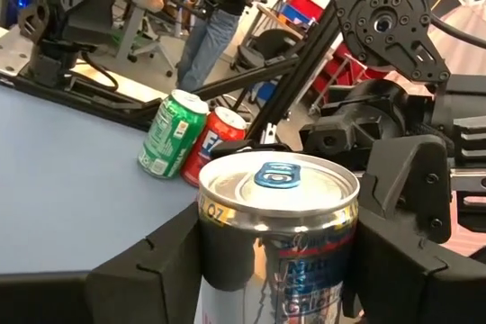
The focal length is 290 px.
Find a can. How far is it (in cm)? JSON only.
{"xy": [278, 202], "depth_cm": 7.9}
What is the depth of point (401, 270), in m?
0.07
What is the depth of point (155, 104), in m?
0.50
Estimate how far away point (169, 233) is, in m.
0.08
